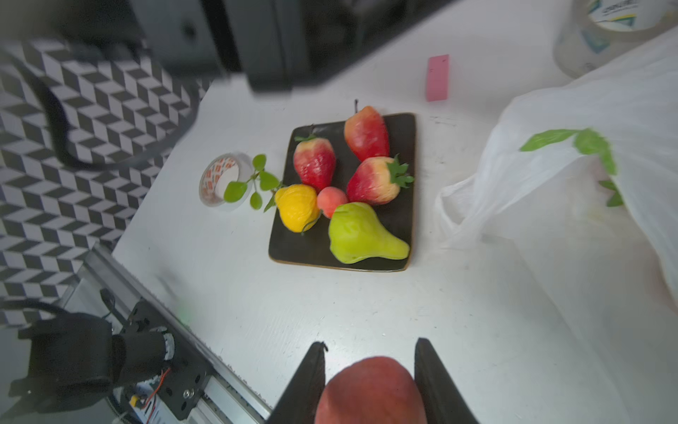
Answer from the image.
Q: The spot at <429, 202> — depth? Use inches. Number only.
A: 11.7
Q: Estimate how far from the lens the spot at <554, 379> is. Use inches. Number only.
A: 8.6
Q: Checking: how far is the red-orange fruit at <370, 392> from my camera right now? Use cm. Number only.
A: 7.2
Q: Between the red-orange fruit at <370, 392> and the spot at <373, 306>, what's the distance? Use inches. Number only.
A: 8.5
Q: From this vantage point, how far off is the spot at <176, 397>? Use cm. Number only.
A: 31.9
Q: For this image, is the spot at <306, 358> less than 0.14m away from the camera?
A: yes
